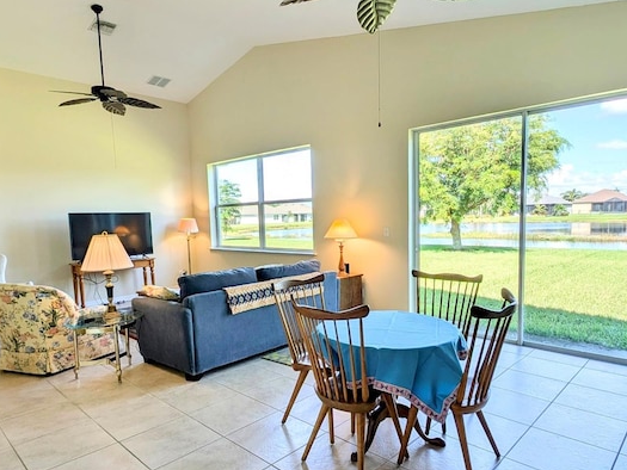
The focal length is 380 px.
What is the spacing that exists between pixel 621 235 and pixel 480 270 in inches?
49.0

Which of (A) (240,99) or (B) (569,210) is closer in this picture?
(B) (569,210)

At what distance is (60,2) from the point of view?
4.19m

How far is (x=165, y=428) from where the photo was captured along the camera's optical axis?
2511mm

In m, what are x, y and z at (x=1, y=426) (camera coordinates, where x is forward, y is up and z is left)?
(2.57, -1.31, 2.13)

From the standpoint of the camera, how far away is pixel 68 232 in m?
5.83

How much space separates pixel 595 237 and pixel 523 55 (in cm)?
182

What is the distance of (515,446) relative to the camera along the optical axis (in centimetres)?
230

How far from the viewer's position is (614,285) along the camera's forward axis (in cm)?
348

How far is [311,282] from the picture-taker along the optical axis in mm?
2742

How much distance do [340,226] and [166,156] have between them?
4.02m

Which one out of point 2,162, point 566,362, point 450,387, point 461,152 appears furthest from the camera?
point 2,162

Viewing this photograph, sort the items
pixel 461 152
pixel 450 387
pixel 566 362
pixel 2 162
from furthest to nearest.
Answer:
1. pixel 2 162
2. pixel 461 152
3. pixel 566 362
4. pixel 450 387

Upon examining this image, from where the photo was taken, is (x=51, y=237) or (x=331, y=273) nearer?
(x=331, y=273)

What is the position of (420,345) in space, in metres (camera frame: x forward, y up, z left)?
(1.95, -0.55, -0.54)

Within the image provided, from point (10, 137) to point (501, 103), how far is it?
6.39 metres

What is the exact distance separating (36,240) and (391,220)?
5.18 metres

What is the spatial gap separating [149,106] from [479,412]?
4303mm

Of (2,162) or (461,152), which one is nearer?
(461,152)

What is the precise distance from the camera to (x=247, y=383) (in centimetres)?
316

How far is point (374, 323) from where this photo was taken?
237 cm

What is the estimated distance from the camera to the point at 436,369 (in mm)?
1928

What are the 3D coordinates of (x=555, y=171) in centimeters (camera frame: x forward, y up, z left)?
(365, 61, -231)
